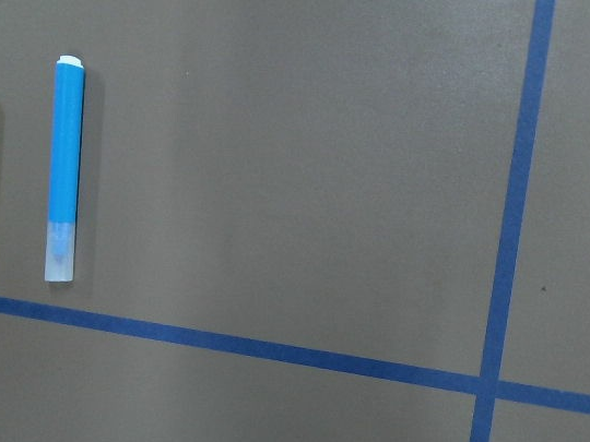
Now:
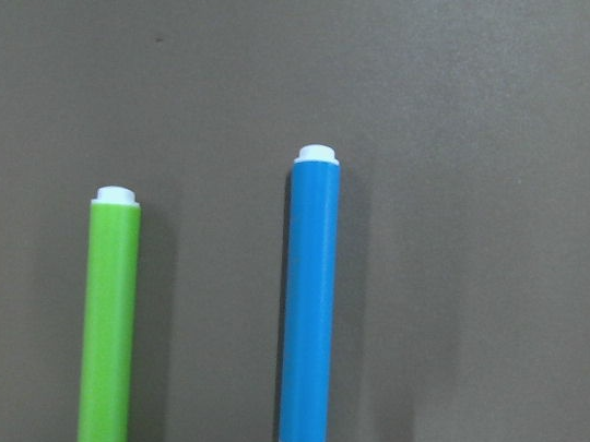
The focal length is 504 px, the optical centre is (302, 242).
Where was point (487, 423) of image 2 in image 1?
[168, 214]
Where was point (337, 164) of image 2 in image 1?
[80, 66]
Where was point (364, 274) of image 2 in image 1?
[102, 130]
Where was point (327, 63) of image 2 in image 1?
[83, 11]
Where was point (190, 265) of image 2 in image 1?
[12, 129]
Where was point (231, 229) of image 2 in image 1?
[32, 108]
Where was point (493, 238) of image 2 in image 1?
[172, 106]
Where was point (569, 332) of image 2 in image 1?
[215, 160]
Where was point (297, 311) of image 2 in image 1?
[56, 148]
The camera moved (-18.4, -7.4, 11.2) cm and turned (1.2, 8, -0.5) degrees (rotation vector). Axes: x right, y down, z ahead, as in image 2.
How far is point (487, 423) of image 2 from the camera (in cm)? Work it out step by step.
Same point in image 1: (168, 214)
Lens distortion: small
Corrected for the turn = (168, 214) rotated by (-1.2, -8, 0.5) degrees = (90, 222)
Shift in x = 90 - 487 = -397 px
Pixels from centre = 90 - 302 = -212 px
Depth = (focal length * move right - pixels from centre * move ahead) / shift = (504 * (-18.4) - (-212) * 11.2) / (-397) = (-9273.6 - (-2374.4)) / (-397) = -6899.2 / (-397) = 17.4 cm
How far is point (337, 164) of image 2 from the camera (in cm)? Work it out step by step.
Same point in image 1: (80, 66)
Lens distortion: small
Corrected for the turn = (80, 66) rotated by (-1.2, -8, 0.5) degrees = (-6, 63)
Shift in x = -6 - 337 = -343 px
Pixels from centre = -6 - 302 = -308 px
Depth = (focal length * move right - pixels from centre * move ahead) / shift = (504 * (-18.4) - (-308) * 11.2) / (-343) = (-9273.6 - (-3449.6)) / (-343) = -5824 / (-343) = 17.0 cm
